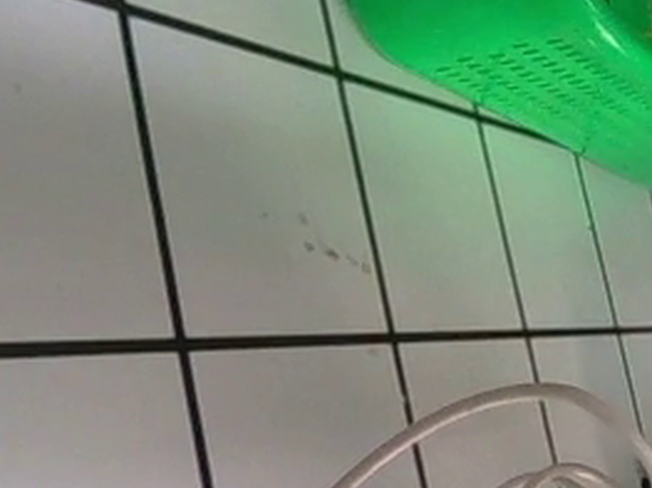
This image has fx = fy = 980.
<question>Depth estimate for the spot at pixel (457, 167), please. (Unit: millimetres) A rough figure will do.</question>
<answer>418 millimetres or so.</answer>
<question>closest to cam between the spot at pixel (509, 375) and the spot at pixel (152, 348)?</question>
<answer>The spot at pixel (152, 348) is nearer the lens.</answer>
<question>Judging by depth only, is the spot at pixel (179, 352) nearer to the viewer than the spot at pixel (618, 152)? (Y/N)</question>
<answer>Y</answer>
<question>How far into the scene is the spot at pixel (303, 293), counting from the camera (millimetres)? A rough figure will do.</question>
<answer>Looks like 316 millimetres.</answer>
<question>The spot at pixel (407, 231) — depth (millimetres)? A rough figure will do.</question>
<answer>Maybe 374 millimetres.</answer>
